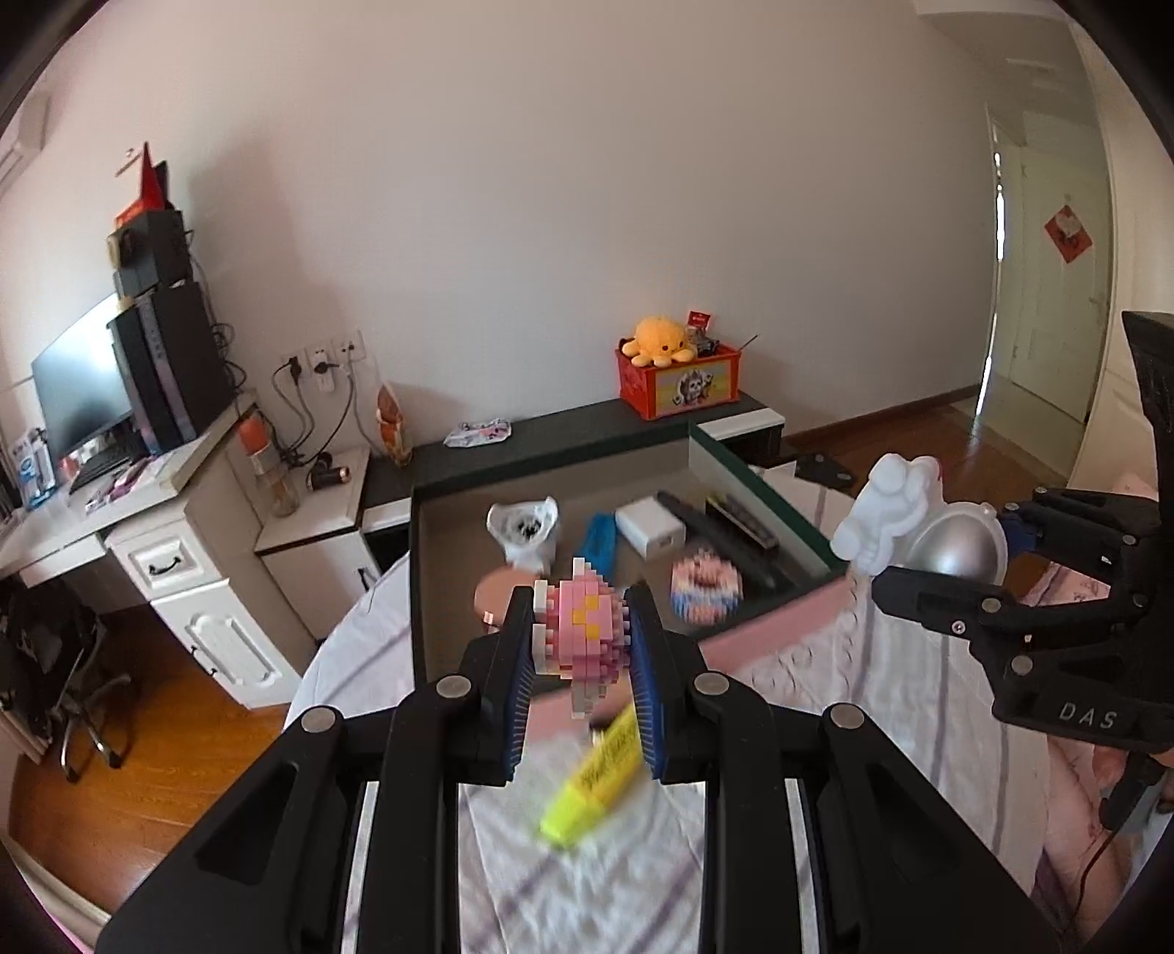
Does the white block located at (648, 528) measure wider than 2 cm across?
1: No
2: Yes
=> 2
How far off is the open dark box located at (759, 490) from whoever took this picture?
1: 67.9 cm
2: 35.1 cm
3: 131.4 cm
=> 2
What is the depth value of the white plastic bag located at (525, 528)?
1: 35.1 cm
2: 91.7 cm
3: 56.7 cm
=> 1
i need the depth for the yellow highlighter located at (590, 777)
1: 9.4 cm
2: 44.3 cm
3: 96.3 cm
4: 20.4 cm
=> 4
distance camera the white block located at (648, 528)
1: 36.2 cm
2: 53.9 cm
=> 1
